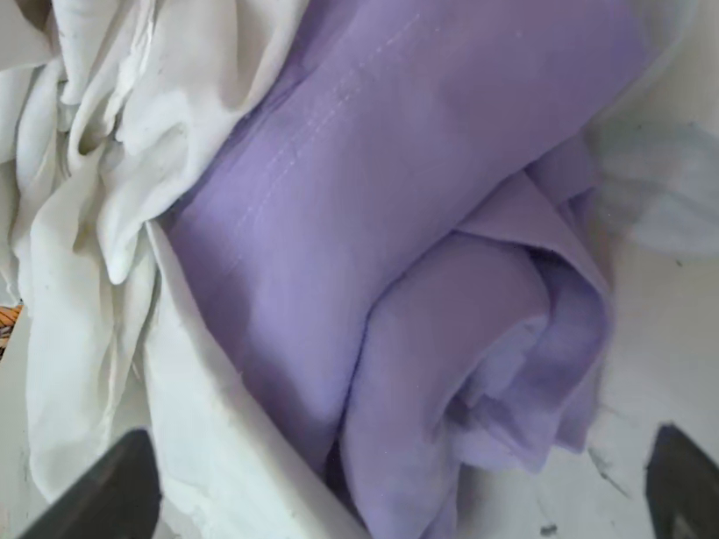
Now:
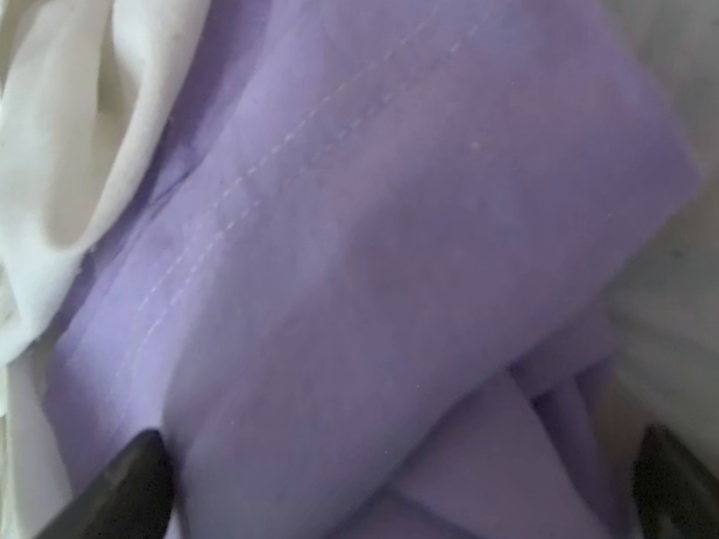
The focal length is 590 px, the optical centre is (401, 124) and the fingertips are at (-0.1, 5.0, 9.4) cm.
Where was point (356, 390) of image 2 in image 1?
[439, 176]
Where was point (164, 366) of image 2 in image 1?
[294, 195]
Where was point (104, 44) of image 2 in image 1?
out of view
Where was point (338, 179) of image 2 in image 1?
[425, 64]
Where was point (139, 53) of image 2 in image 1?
out of view
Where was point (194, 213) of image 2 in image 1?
[314, 98]
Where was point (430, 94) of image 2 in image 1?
[489, 7]
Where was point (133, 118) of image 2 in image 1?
[275, 32]
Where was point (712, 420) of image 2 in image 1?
[651, 225]
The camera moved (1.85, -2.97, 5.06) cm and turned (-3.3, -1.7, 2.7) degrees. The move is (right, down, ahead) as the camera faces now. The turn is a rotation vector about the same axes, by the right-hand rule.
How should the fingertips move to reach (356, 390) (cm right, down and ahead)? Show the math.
Same point in image 1: (439, 176)
Lens distortion: small
Corrected for the turn = (439, 176) rotated by (3.3, 1.7, -2.7) degrees = (458, 140)
Disparity in y = 140 - 390 = -250 px
Pixels from centre = 140 - 124 = 16 px
Depth = (focal length * move down - pixels from centre * move ahead) / disparity = (590 * (-2.97) - 16 * 5.06) / (-250) = (-1752.3 - 80.96) / (-250) = -1833.26 / (-250) = 7.3 cm
Right of the camera ~ -0.6 cm
Down from the camera ~ 3.1 cm
Offset = (right, down, depth) - fingertips = (-0.6, 3.1, 7.3) - (-0.1, 5.0, 9.4) = (-0.5, -1.9, -2.1) cm
Between the fingers? no
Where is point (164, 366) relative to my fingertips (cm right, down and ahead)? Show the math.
Same point in image 1: (294, 195)
Lens distortion: small
Corrected for the turn = (294, 195) rotated by (3.3, 1.7, -2.7) degrees = (315, 165)
Disparity in y = 165 - 366 = -201 px
Pixels from centre = 165 - 124 = 41 px
Depth = (focal length * move down - pixels from centre * move ahead) / disparity = (590 * (-2.97) - 41 * 5.06) / (-201) = (-1752.3 - 207.46) / (-201) = -1959.76 / (-201) = 9.8 cm
Right of the camera ~ -3.9 cm
Down from the camera ~ 3.7 cm
Offset = (right, down, depth) - fingertips = (-3.9, 3.7, 9.8) - (-0.1, 5.0, 9.4) = (-3.8, -1.3, 0.4) cm
Between the fingers? maybe
